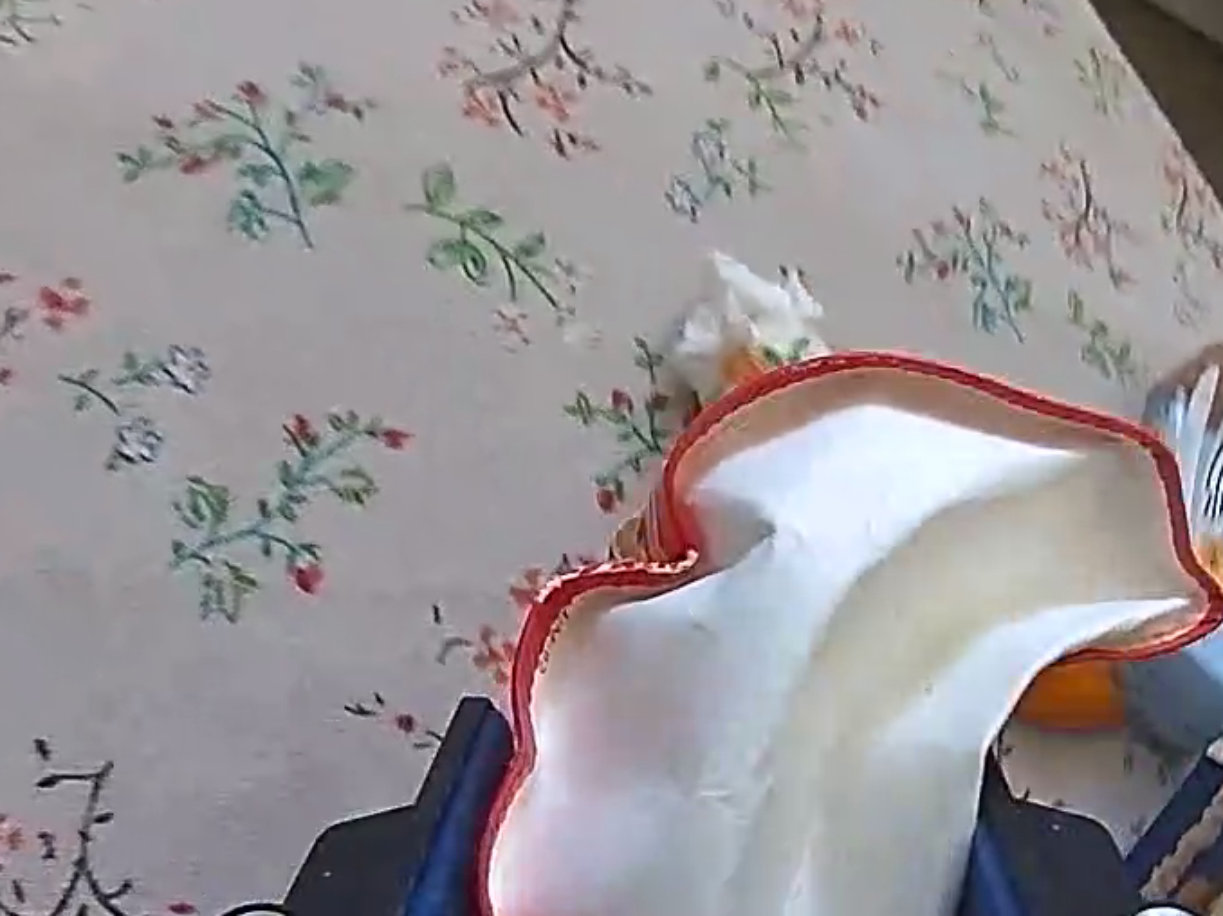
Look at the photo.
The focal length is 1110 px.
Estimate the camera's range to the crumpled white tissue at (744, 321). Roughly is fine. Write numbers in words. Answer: Ten inches
